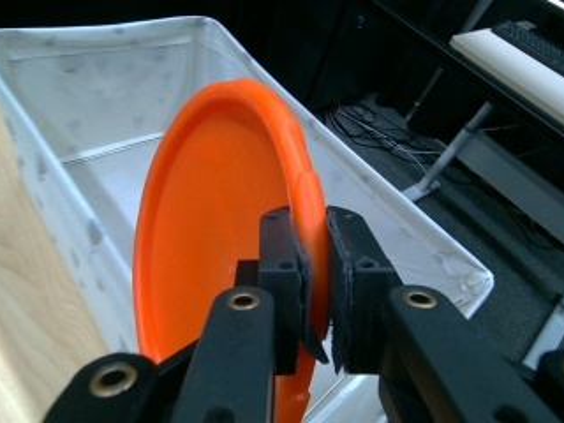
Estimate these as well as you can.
The bin at (71, 80) sits 45 cm from the camera.
The estimated depth of the surface at (0, 286) from the camera is 40 cm.
The range from the camera to the surface at (71, 319) is 40 cm.
The surface at (490, 71) has a depth from the camera of 103 cm.
